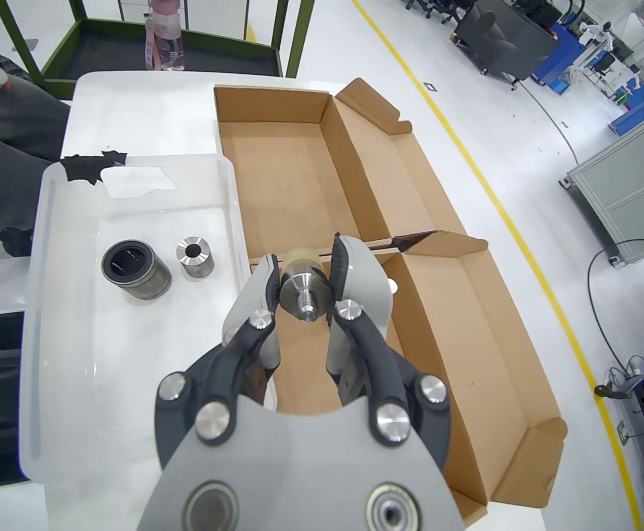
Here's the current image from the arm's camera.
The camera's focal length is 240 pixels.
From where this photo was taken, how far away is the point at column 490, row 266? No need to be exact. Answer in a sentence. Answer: Looking through the camera, the point at column 490, row 266 is about 0.46 m away.
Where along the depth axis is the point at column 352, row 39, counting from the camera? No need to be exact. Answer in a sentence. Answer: The depth at the point at column 352, row 39 is 2.02 m.
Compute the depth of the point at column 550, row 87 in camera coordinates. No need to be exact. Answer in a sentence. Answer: The point at column 550, row 87 has a depth from the camera of 3.55 m.
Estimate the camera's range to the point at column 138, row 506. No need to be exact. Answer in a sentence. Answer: The distance from the camera to the point at column 138, row 506 is 0.22 m.
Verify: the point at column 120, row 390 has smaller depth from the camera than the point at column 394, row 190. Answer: yes
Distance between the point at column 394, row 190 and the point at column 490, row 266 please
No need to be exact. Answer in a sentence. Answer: As the crow flies, the point at column 394, row 190 to the point at column 490, row 266 is 0.24 m.
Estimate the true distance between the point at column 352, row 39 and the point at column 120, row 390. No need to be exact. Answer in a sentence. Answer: The estimated distance from the point at column 120, row 390 to the point at column 352, row 39 is 2.75 m.
